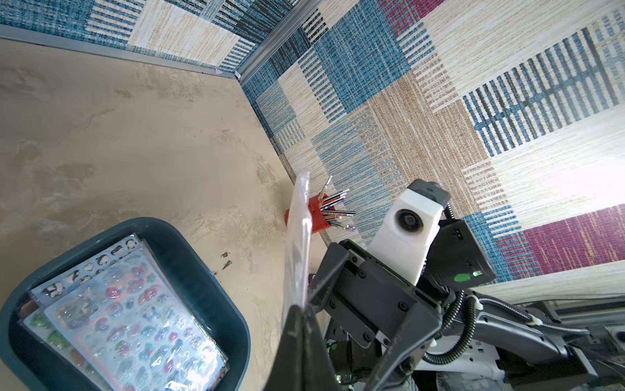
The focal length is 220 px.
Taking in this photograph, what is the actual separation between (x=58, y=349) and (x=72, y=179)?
0.189 meters

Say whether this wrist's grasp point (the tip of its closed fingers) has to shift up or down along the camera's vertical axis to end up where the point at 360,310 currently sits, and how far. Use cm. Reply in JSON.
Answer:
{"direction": "down", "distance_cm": 4.9}

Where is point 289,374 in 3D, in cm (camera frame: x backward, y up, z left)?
(-6.0, -4.8, 0.3)

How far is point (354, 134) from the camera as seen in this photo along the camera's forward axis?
0.657 metres

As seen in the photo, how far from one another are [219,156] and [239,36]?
332 mm

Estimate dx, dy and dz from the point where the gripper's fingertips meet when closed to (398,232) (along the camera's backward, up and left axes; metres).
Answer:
(-0.093, 0.016, -0.083)

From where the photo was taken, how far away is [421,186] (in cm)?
18.7

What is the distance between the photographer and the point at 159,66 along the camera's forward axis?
0.472m

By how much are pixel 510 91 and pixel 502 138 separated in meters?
0.099

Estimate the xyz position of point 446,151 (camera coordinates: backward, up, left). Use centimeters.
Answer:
(-57.7, 9.4, -38.1)

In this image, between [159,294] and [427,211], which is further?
[159,294]

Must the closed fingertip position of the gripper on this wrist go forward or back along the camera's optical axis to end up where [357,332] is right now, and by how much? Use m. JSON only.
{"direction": "forward", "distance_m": 0.096}

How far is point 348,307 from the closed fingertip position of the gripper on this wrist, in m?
0.119

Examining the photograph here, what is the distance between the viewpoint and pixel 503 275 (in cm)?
60.6

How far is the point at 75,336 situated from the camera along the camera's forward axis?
20.3 centimetres

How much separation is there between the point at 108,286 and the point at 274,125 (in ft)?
1.997

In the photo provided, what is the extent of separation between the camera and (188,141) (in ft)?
1.488

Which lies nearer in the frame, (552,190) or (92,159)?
(92,159)

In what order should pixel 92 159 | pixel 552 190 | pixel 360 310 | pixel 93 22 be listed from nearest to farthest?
pixel 360 310 < pixel 92 159 < pixel 93 22 < pixel 552 190

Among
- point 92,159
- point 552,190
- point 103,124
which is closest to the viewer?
point 92,159

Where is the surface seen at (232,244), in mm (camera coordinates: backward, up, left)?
(-441, -103, 140)

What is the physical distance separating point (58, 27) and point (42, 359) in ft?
1.465

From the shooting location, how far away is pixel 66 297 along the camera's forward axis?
20.9cm

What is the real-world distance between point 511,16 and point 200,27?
0.681 m

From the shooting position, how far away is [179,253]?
1.014 feet

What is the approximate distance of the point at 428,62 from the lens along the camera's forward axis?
0.539 m

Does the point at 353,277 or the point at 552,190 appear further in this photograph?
the point at 552,190
